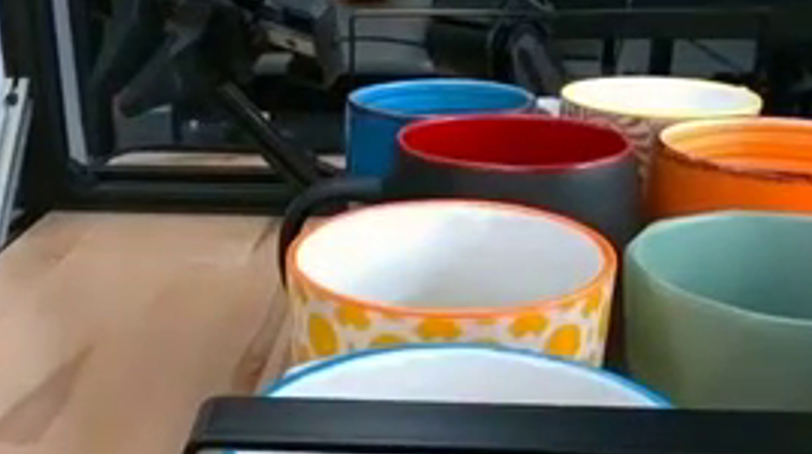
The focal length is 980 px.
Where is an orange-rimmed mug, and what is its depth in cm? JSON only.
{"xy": [431, 269], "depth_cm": 29.1}
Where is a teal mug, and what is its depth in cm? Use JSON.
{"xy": [705, 269], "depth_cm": 30.9}
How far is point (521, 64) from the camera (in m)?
0.690
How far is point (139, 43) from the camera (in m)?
0.556
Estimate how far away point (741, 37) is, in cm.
101.4
